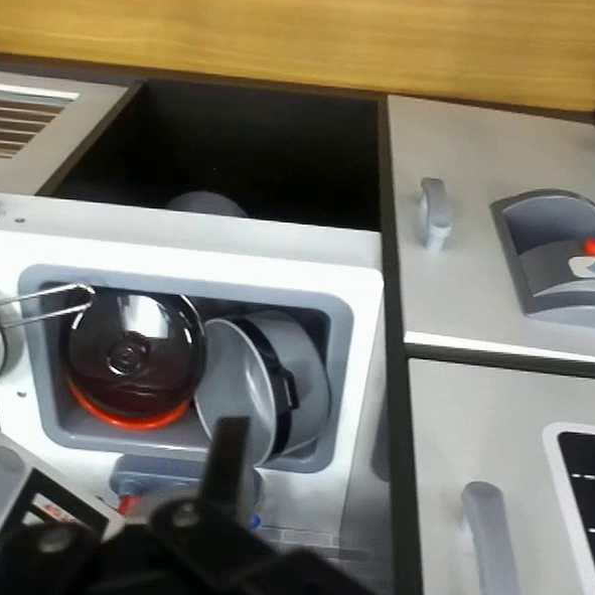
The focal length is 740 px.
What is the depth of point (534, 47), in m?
0.93
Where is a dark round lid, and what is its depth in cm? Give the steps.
Location: (137, 339)
Opposite edges: (64, 348), (204, 361)
Apparent size = √((204 − 64)² + (361 − 348)²) = 141 px
Physical size ≈ 11.4 cm
Depth = focal length × physical size ÷ apparent size = 740 × 11.4 ÷ 141 = 59.8 cm
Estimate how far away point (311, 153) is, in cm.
95.9
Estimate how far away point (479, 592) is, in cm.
30.6
